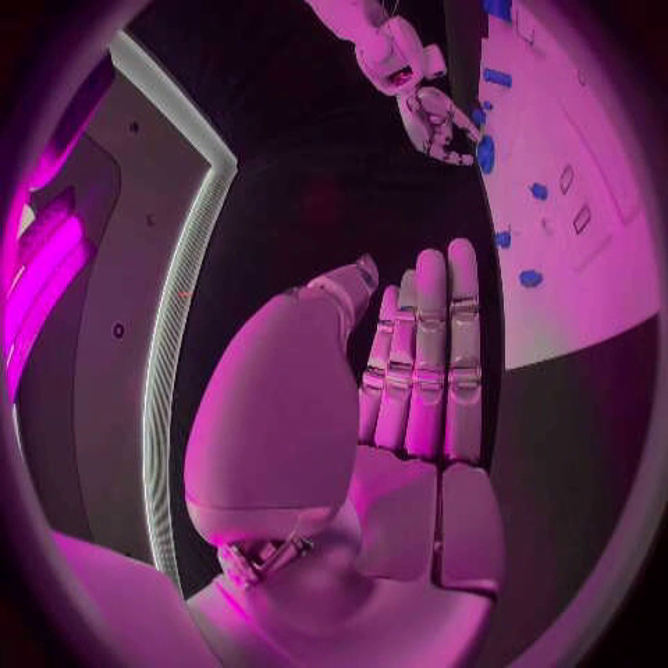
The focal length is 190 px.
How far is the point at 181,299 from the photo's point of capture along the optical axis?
84.9 centimetres

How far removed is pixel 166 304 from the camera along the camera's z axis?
77.8 centimetres

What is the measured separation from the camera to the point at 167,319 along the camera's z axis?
79.0 centimetres

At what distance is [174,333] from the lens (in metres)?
0.826
